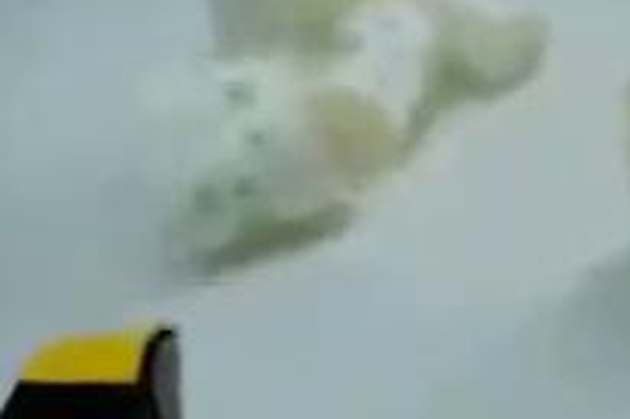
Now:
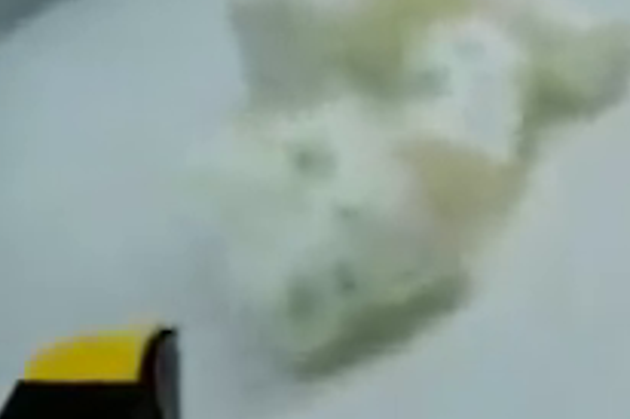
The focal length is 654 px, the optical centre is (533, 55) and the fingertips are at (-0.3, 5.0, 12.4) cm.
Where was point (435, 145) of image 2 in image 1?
[344, 96]
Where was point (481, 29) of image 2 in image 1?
[403, 6]
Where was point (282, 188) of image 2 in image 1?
[213, 117]
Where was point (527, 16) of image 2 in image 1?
[448, 1]
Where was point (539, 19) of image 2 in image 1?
[457, 4]
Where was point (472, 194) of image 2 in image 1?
[369, 148]
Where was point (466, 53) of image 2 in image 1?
[385, 26]
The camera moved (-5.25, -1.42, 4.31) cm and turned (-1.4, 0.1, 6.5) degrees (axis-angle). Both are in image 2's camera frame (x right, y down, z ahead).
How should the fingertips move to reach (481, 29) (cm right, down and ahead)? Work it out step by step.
In image 1: (403, 6)
Lens distortion: small
Corrected for the turn = (403, 6) rotated by (1.4, -0.1, -6.5) degrees = (396, 5)
Shift in x = 396 − 481 = -85 px
Pixels from centre = 396 − 533 = -137 px
Depth = (focal length × move right − pixels from centre × move ahead) ÷ shift = (654 × (-5.25) − (-137) × 4.31) ÷ (-85) = (-3433.5 − (-590.47)) ÷ (-85) = -2843.03 ÷ (-85) = 33.4 cm
Right of the camera = (x − centre x) × depth ÷ focal length = (481 − 533) × 33.4 ÷ 654 = -2.7 cm
Down from the camera = (y − centre y) × depth ÷ focal length = (29 − 55) × 33.4 ÷ 654 = -1.3 cm
From the fingertips = (right, down, depth) − fingertips = (-2.7, -1.3, 33.4) − (-0.3, 5.0, 12.4) = (-2.4, -6.3, 21.0) cm
Between the fingers? no
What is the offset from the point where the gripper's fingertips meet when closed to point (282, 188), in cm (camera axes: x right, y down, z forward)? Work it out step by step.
In image 1: (213, 117)
Lens distortion: too large to triangulate
Depth ≈ 26.2 cm
Right of the camera ≈ -10.8 cm
Down from the camera ≈ 5.7 cm
From the fingertips = (right, down, depth) − fingertips = (-10.8, 5.7, 26.2) − (-0.3, 5.0, 12.4) = (-10.5, 0.7, 13.8) cm
Between the fingers? no
